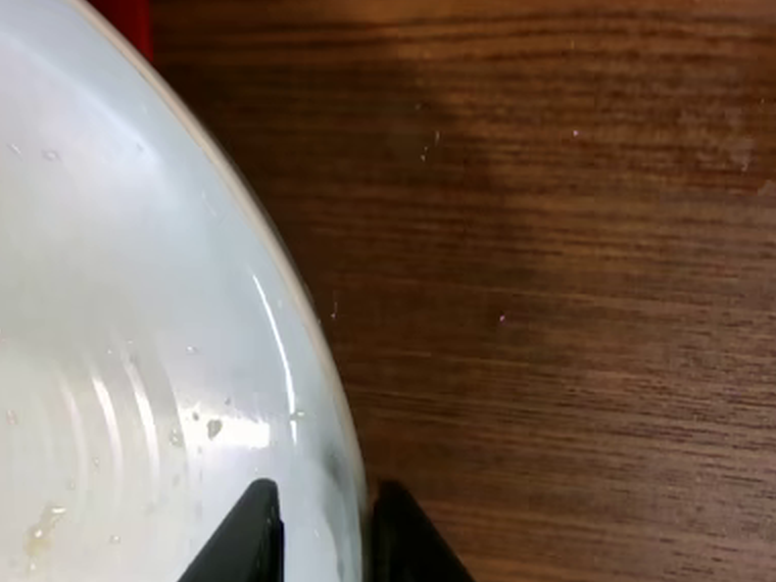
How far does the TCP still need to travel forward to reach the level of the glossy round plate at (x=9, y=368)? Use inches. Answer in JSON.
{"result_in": 1.0}

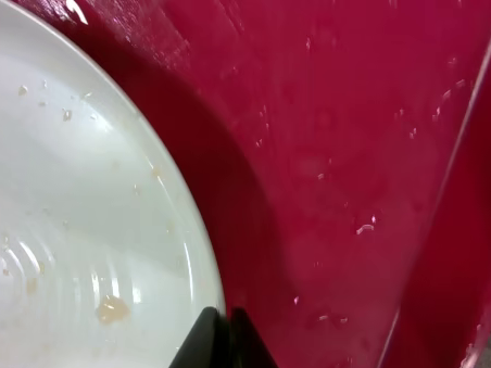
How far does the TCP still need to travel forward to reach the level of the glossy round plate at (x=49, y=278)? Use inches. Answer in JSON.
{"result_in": 0.8}

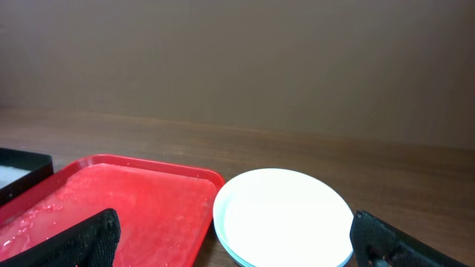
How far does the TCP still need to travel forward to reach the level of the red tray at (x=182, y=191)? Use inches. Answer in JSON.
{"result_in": 9.7}

